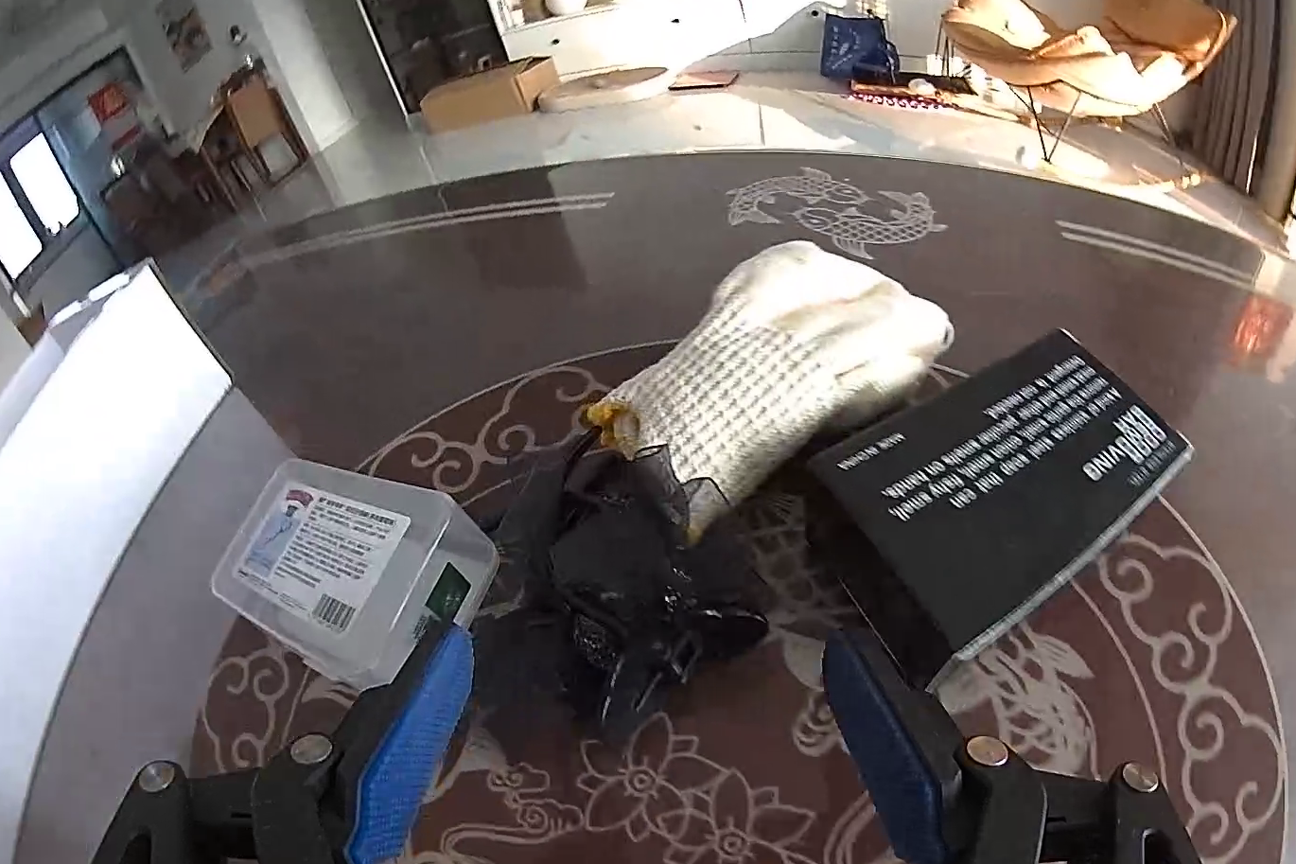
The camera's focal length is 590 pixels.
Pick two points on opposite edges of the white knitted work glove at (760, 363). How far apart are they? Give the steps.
Real size ≈ 4.8 cm
Edge pixels: (708, 306), (824, 434)
Size in the image = sqrt((824 - 708)^2 + (434 - 306)^2) = 173 px
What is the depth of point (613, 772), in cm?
12.8
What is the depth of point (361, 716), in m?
0.08
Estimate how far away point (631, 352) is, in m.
0.22
